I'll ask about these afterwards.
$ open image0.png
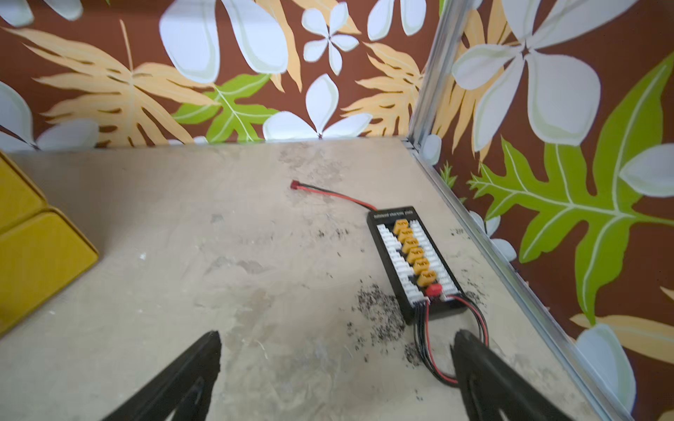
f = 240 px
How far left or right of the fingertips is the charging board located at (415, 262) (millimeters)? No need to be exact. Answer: right: 87mm
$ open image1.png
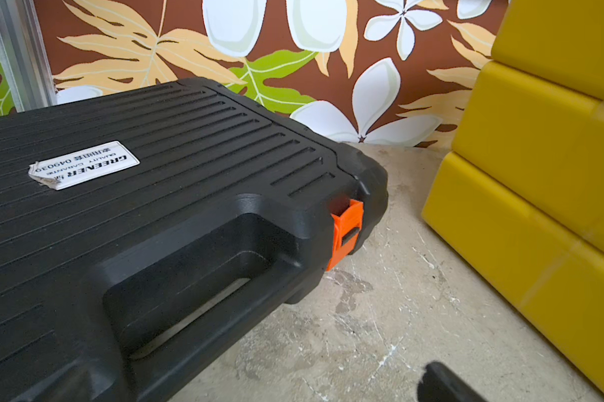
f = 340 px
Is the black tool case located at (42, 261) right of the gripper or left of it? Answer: left
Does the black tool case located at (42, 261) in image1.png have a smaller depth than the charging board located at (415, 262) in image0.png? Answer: yes
